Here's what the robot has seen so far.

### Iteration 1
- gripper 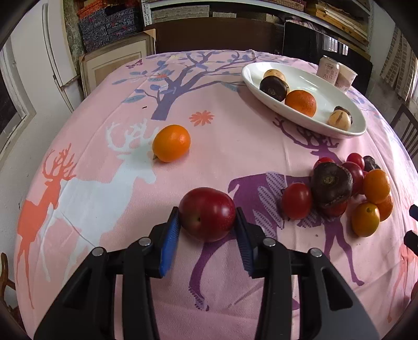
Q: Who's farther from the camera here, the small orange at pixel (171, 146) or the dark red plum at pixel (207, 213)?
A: The small orange.

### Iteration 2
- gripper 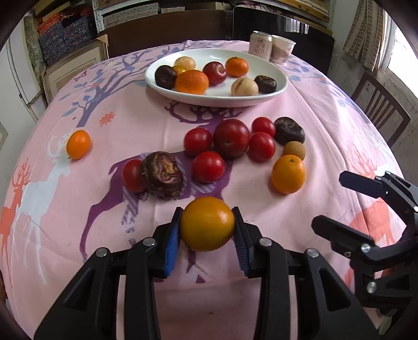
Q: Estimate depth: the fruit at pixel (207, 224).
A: Around 9.3cm.
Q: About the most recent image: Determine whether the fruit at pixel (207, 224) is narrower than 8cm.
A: Yes.
